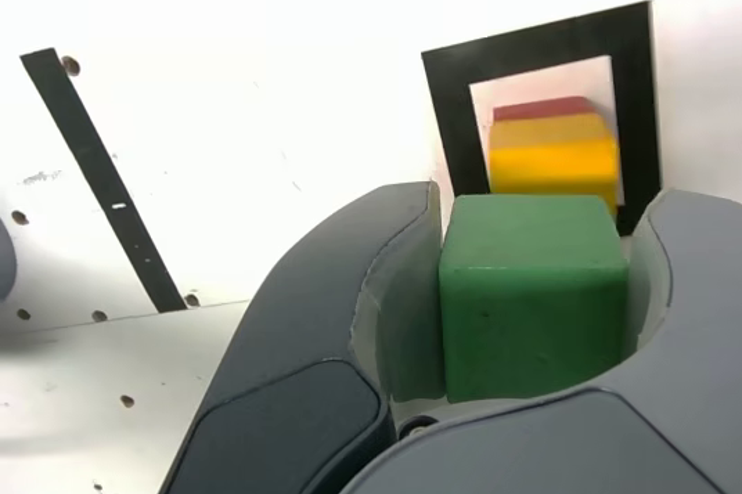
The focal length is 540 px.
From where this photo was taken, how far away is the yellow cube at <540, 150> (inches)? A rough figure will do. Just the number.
7
